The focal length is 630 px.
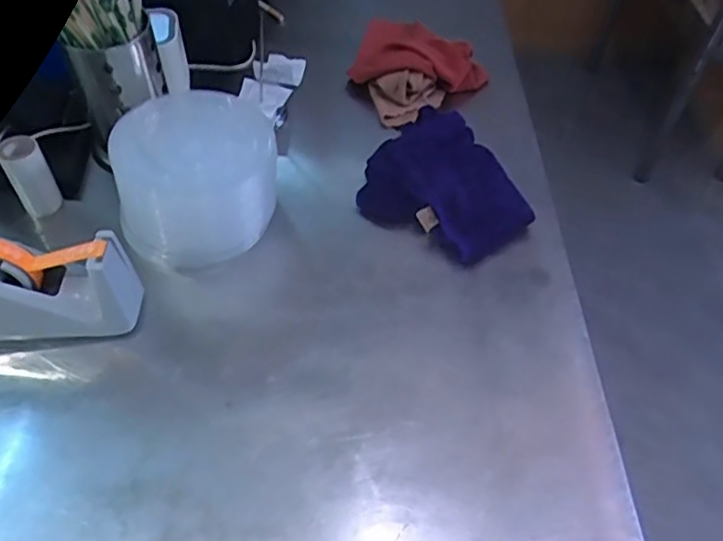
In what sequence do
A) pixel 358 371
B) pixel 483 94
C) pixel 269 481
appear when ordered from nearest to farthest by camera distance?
pixel 269 481, pixel 358 371, pixel 483 94

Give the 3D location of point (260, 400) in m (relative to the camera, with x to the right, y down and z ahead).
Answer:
(-0.093, 0.119, 0.575)

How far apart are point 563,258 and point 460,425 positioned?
0.23 metres

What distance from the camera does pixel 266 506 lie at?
528 mm

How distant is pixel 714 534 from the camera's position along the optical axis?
1.26m

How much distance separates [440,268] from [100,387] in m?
0.36

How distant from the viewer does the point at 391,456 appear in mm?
555

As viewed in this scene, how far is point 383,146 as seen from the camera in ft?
2.60

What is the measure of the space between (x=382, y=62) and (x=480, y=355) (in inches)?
17.61

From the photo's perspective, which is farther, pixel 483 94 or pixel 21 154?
pixel 483 94

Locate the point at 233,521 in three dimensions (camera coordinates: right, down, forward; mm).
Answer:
(-107, 208, 521)

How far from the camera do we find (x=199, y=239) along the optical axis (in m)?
0.68

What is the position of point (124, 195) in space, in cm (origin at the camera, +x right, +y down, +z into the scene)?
(-24.5, -7.8, 65.1)

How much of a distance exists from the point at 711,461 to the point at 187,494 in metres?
1.19

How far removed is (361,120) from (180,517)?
1.825 ft

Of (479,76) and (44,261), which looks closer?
(44,261)

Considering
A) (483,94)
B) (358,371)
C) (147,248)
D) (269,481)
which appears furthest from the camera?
(483,94)

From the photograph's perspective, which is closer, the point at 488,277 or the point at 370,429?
the point at 370,429

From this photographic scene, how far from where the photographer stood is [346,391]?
587 millimetres

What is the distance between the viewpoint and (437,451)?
0.56 metres

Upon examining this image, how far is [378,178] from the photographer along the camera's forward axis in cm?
72.0

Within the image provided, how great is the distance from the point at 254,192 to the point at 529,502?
41.6cm

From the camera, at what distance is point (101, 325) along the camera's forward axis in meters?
0.60
